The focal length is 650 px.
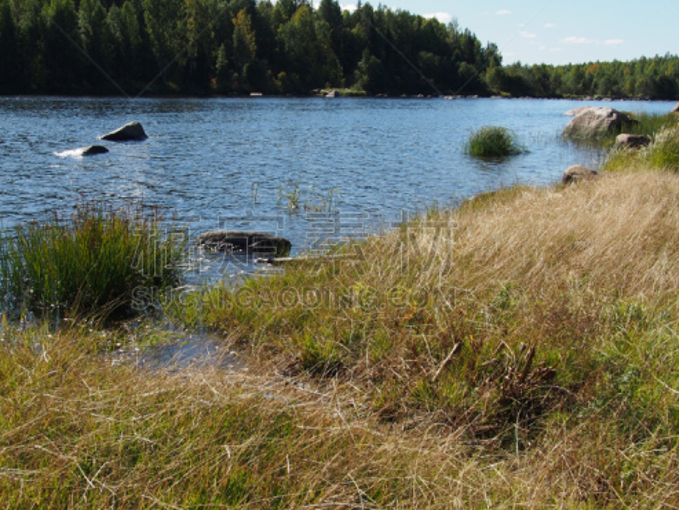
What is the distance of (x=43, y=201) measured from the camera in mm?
14536

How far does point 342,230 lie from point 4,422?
8817mm

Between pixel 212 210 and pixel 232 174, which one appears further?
pixel 232 174

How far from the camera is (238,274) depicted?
330 inches

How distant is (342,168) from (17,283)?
54.4 ft

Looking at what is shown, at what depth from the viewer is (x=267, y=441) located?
3.62 metres

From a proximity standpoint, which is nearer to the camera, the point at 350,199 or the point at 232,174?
the point at 350,199

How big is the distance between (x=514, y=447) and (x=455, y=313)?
140 centimetres

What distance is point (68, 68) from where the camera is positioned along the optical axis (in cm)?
7082

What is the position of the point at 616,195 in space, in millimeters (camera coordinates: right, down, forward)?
(4696, -1020, 11463)

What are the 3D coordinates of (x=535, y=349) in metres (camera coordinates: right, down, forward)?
(1.35, 0.66, 4.63)

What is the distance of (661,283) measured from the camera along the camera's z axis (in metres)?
6.41

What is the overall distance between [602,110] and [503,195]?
22355 millimetres

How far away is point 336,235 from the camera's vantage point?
11.5 meters

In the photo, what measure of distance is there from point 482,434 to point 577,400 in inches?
28.4

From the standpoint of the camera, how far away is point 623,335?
5248 mm

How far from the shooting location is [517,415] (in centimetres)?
435

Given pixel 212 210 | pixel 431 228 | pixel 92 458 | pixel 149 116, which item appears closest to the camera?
pixel 92 458

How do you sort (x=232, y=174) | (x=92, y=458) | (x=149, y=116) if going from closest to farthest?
(x=92, y=458), (x=232, y=174), (x=149, y=116)

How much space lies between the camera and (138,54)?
77312 millimetres

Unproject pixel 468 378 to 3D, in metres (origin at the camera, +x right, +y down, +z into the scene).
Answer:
(0.90, 0.87, 4.65)

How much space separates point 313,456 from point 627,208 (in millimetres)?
7470

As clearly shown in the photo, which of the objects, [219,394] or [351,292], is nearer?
[219,394]
